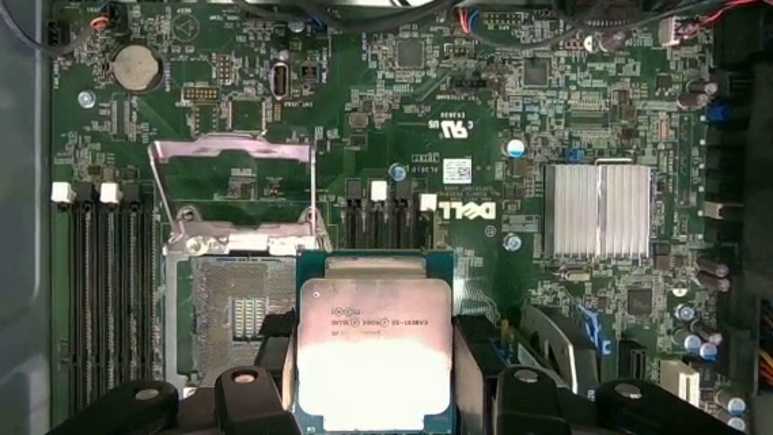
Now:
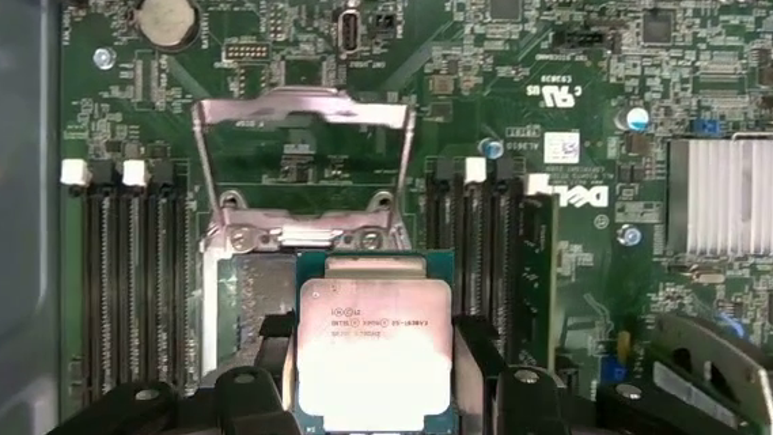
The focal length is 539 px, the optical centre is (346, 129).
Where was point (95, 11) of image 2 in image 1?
[79, 61]
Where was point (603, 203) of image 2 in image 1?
[492, 216]
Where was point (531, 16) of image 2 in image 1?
[432, 64]
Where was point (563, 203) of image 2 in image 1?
[458, 215]
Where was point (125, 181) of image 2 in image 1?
[102, 199]
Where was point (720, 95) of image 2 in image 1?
[588, 128]
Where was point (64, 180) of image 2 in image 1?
[53, 198]
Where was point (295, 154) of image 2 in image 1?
[240, 176]
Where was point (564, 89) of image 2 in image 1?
[459, 123]
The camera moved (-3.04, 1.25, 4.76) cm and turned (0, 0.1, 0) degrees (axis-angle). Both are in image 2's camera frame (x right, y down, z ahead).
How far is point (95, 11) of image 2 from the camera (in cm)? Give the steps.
Same point in image 1: (79, 61)
Lens distortion: small
Corrected for the turn = (79, 61) rotated by (0, -0.1, 0) degrees = (78, 61)
Disparity in y = 61 - 11 = 50 px
Pixels from centre = 61 - 129 = -68 px
Depth = (focal length · move down - pixels from centre · move ahead) / disparity = (539 · 1.25 - (-68) · 4.76) / 50 = (673.75 - (-323.68)) / 50 = 997.43 / 50 = 19.9 cm
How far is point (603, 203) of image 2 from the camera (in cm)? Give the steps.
Same point in image 1: (492, 216)
Lens distortion: small
Corrected for the turn = (492, 216) rotated by (0, -0.1, 0) degrees = (491, 216)
Disparity in x = 491 - 603 = -112 px
Pixels from centre = 491 - 346 = 145 px
Depth = (focal length · move right - pixels from centre · move ahead) / disparity = (539 · (-3.04) - 145 · 4.76) / (-112) = (-1638.56 - 690.2) / (-112) = -2328.76 / (-112) = 20.8 cm
